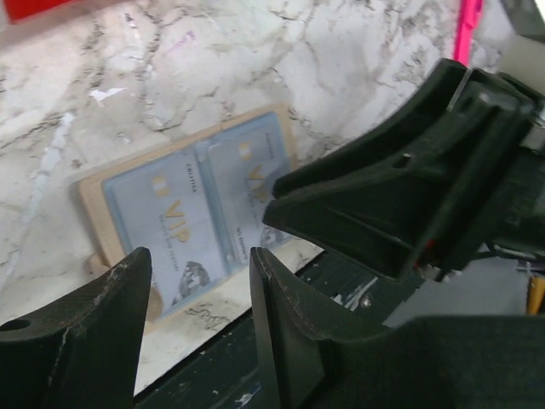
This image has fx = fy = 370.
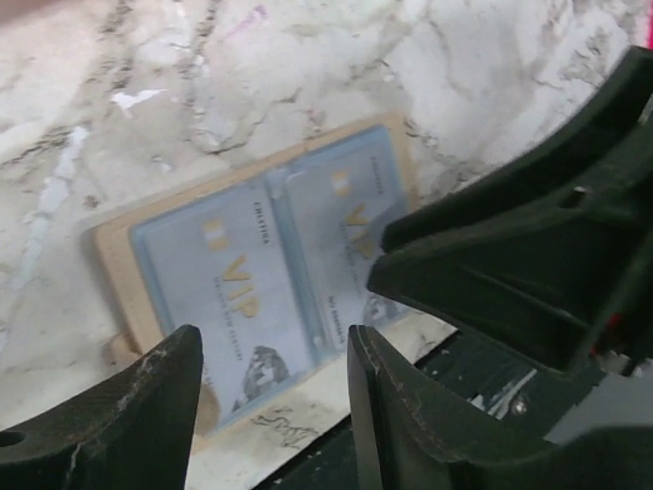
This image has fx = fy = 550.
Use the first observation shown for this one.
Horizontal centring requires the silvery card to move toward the right.
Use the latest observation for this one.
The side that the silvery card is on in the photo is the left.
